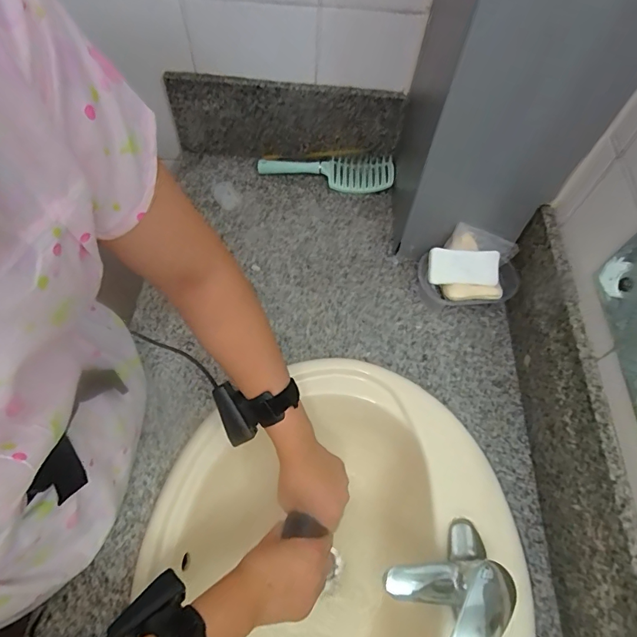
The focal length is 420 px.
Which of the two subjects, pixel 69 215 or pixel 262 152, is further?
pixel 262 152

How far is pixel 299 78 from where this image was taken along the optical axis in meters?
0.686

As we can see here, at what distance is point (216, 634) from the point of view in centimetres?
35.9

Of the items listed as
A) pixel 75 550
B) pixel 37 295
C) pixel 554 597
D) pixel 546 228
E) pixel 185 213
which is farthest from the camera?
pixel 546 228

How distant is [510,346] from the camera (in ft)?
2.083

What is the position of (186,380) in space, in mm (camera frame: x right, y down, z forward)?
(-183, 85, 582)

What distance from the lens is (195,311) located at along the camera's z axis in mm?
388

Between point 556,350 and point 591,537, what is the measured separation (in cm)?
20.9

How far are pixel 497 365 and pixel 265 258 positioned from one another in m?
0.390

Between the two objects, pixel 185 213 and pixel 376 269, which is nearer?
pixel 185 213

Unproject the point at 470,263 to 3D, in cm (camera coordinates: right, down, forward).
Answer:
(22.5, -8.2, 62.5)

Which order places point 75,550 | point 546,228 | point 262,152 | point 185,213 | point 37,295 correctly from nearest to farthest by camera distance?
point 37,295 → point 185,213 → point 75,550 → point 546,228 → point 262,152

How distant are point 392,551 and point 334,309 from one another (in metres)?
0.344

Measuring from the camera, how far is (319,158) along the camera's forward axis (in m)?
0.766

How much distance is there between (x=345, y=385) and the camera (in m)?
0.589

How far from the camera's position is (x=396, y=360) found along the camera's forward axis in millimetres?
620

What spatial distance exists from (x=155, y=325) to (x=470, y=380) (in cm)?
46.7

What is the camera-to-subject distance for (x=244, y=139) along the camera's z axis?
762 millimetres

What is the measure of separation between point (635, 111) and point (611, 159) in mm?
67

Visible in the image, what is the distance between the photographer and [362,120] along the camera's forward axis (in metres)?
0.705

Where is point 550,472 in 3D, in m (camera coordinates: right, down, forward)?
(0.285, 0.190, 0.518)

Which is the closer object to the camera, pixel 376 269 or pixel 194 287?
pixel 194 287

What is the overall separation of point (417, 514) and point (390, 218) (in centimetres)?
47.4
